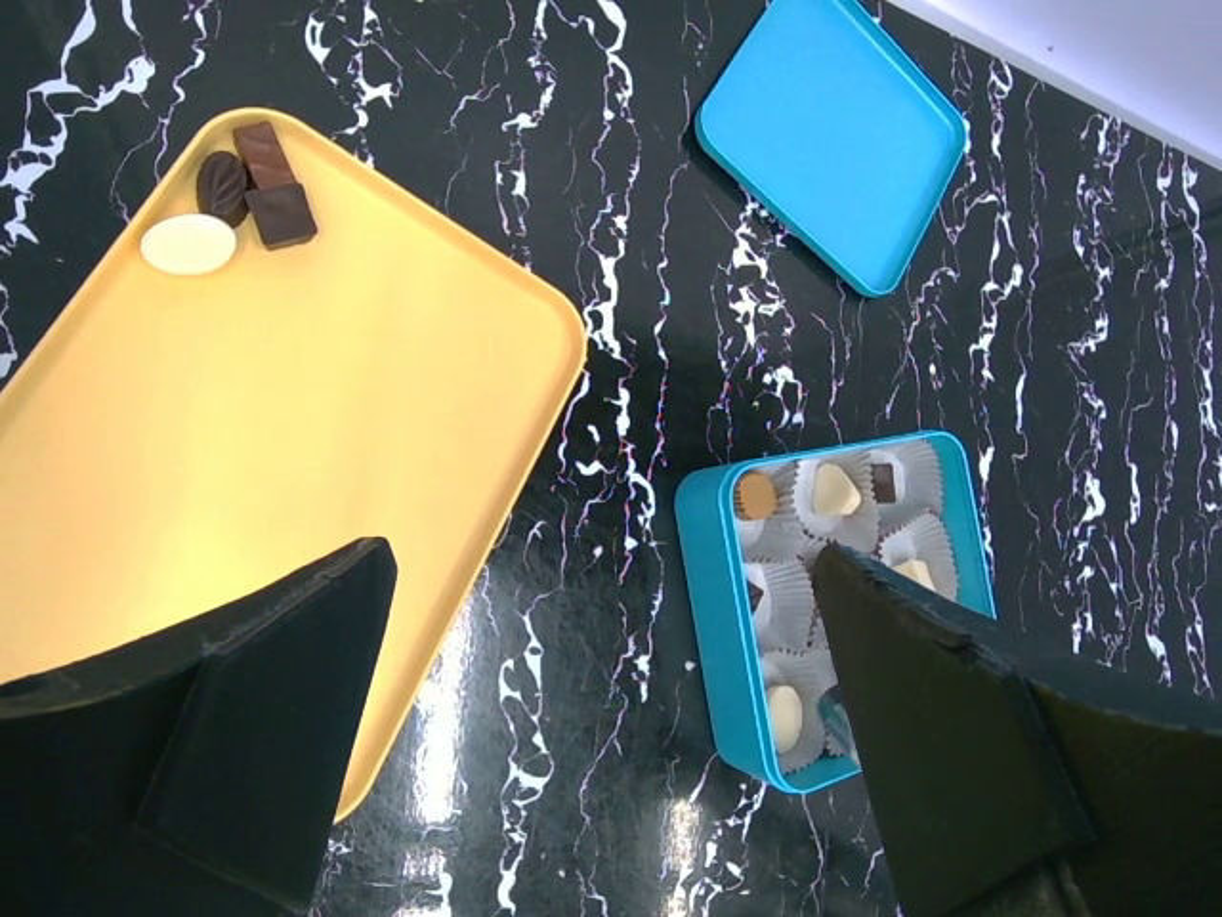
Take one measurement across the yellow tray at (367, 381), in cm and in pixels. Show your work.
Real span ~ 22.0 cm
Opposite edges: (39, 346), (478, 569)
Span in the image = sqrt((478 - 39)**2 + (569 - 346)**2) = 492 px
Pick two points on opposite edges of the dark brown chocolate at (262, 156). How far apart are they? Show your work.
Real span ~ 3.1 cm
Opposite edges: (249, 126), (276, 185)
Span in the image = sqrt((276 - 249)**2 + (185 - 126)**2) = 65 px
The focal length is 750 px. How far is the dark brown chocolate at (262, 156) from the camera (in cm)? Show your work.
Depth = focal length * real span / span in the image = 750 * 3.1 / 65 = 35.8 cm
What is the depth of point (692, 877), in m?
0.432
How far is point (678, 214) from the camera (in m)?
0.473
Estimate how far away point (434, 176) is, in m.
0.411
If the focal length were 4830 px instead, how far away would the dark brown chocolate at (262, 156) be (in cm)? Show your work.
Depth = focal length * real span / span in the image = 4830 * 3.1 / 65 = 230.4 cm
